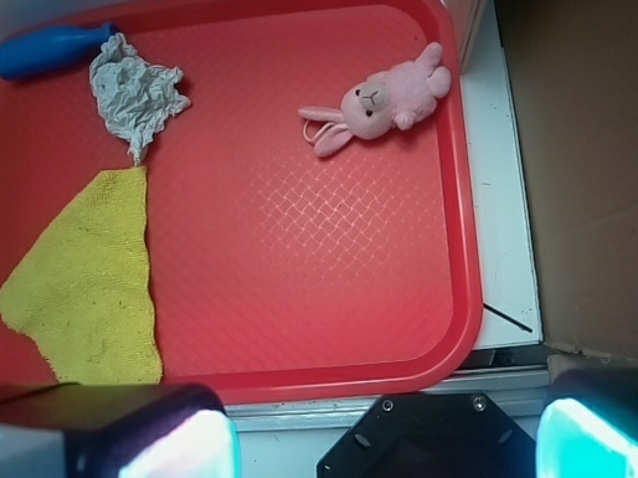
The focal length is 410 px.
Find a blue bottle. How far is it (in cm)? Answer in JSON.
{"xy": [52, 46], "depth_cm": 28.9}
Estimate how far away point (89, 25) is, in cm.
30.0
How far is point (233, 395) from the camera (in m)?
0.277
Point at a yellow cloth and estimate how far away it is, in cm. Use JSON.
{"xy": [89, 276], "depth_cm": 29.2}
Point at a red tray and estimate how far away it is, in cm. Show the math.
Location: (344, 293)
Endpoints: (148, 207), (468, 171)
Apparent size = sqrt((468 - 148)^2 + (207 - 171)^2) = 322 px
True size: about 23.4 cm
Distance from the camera = focal length * true size / apparent size = 410 * 23.4 / 322 = 29.8 cm
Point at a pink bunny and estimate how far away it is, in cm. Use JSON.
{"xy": [384, 102], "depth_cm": 26.8}
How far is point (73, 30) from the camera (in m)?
0.289
